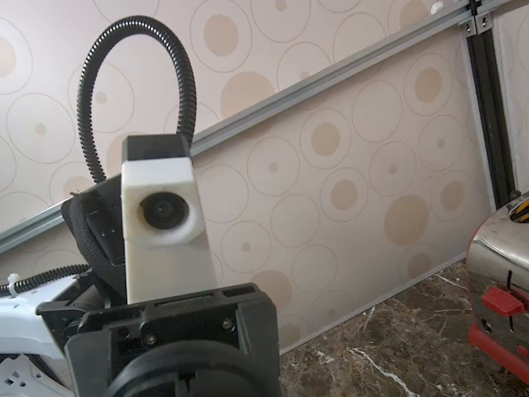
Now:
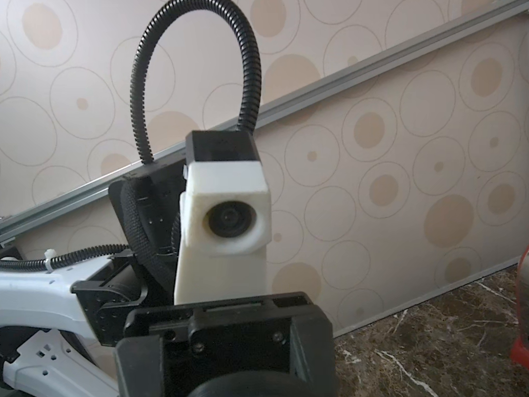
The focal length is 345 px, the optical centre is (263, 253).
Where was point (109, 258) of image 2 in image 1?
[74, 278]
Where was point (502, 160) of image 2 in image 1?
[449, 159]
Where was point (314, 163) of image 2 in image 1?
[276, 173]
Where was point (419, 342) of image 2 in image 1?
[387, 336]
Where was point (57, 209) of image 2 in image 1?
[20, 235]
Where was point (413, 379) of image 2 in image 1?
[383, 371]
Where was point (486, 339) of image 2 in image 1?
[446, 327]
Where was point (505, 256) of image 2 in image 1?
[461, 248]
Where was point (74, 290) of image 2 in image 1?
[39, 312]
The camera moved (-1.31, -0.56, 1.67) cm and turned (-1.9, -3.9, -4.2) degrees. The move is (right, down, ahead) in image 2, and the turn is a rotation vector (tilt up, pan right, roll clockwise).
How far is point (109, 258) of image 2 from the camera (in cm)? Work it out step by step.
Same point in image 1: (74, 278)
Lens distortion: small
Without the rotation = (74, 278) rotated by (1.9, 3.9, 4.2) degrees = (103, 253)
Disparity in x = 103 − 109 = -6 px, too small to triangulate
Depth ≈ 33.8 cm
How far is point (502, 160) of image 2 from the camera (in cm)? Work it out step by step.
Same point in image 1: (449, 159)
Lens distortion: small, but non-square pixels can throw off triangulation
Depth ≈ 67.1 cm
